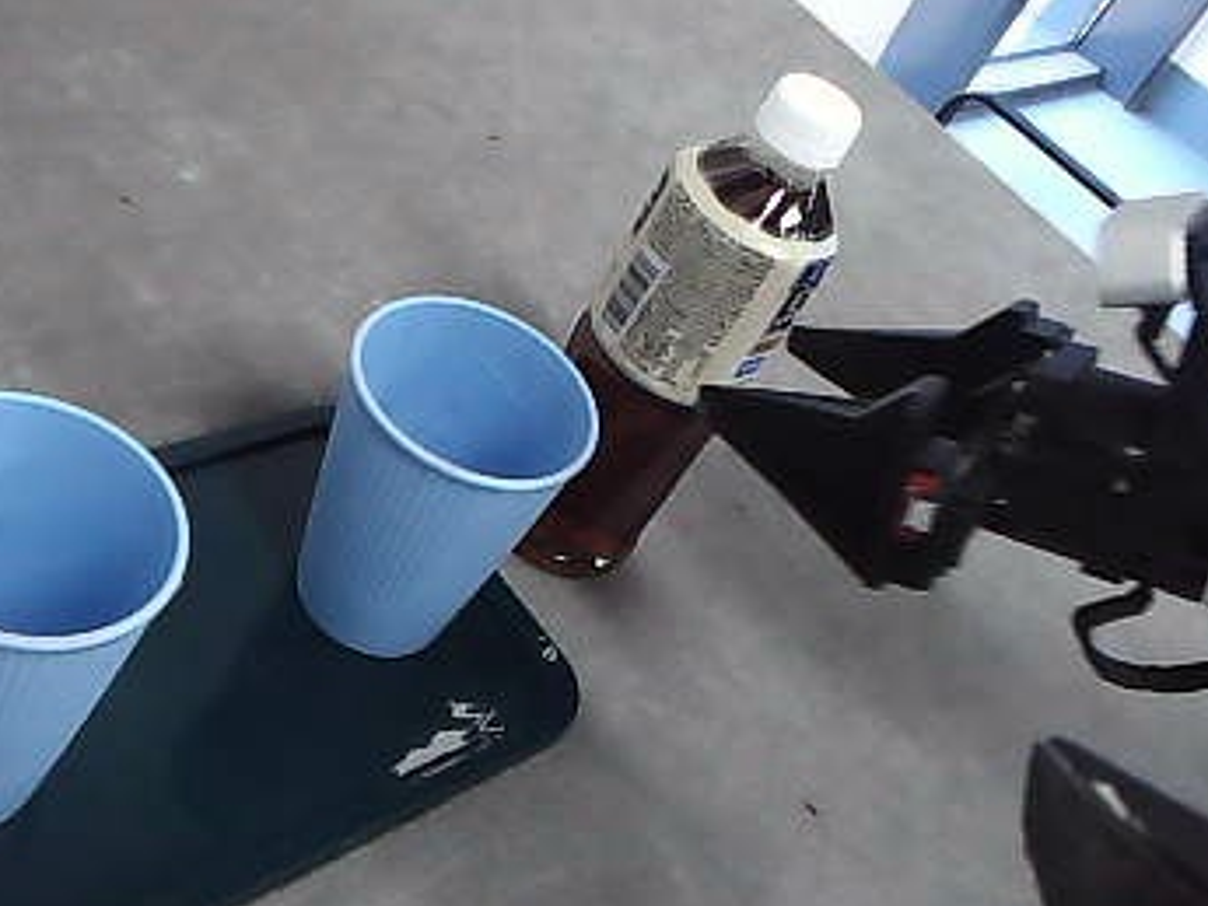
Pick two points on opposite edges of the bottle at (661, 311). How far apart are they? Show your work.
Actual size ~ 5.9 cm
Edge pixels: (606, 280), (758, 367)
Size in the image = sqrt((758 - 606)**2 + (367 - 280)**2) = 175 px
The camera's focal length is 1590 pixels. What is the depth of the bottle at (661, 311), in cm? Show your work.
Distance from the camera = focal length * actual size / size in the image = 1590 * 5.9 / 175 = 53.6 cm
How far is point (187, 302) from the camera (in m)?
0.65
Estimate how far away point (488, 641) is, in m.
0.57
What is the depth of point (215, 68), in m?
0.77
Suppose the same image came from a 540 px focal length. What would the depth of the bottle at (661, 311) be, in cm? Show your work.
Distance from the camera = focal length * actual size / size in the image = 540 * 5.9 / 175 = 18.2 cm
